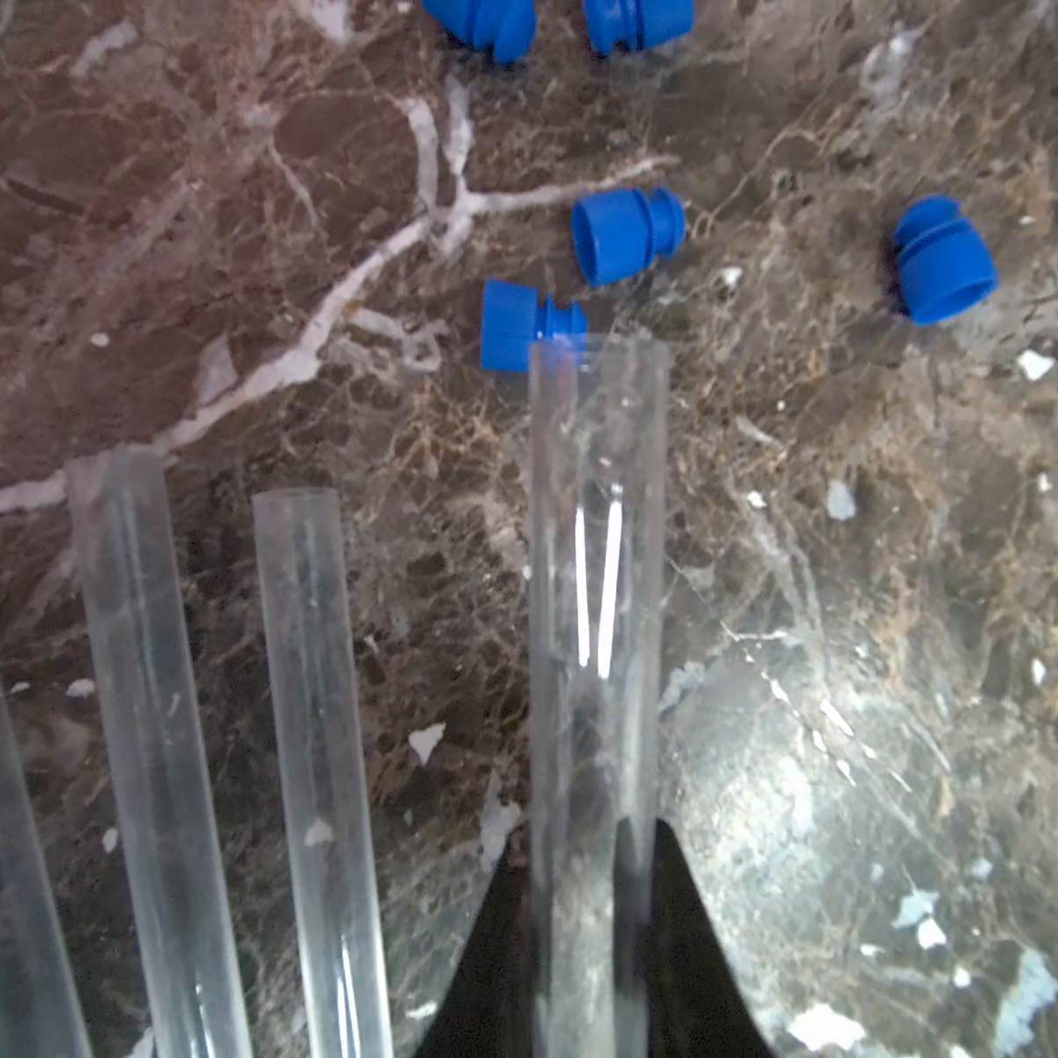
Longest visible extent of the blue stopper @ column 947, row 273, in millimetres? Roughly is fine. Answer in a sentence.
The longest side of the blue stopper @ column 947, row 273 is approximately 23 mm.
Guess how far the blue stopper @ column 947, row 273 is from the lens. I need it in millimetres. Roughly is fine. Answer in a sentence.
The blue stopper @ column 947, row 273 sits 116 mm from the camera.
